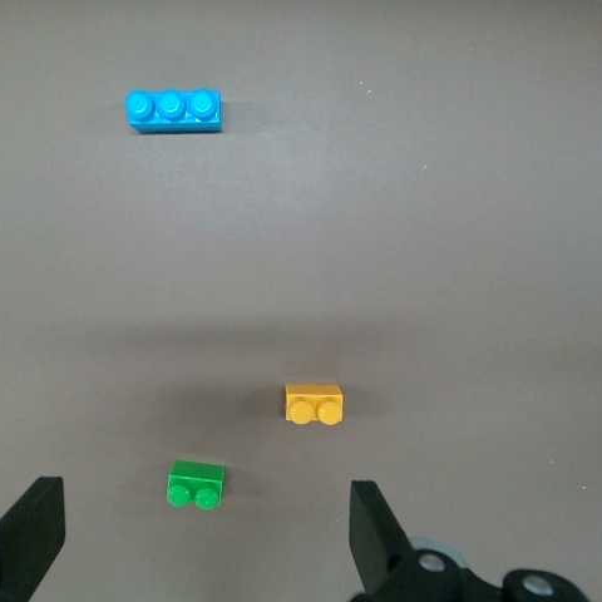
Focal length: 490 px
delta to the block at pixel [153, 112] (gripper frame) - 7.8 cm left, 22.9 cm up, 34.8 cm forward
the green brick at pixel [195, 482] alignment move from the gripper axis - 4.2 cm left, 17.3 cm down
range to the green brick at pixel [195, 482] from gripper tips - 41.8 cm
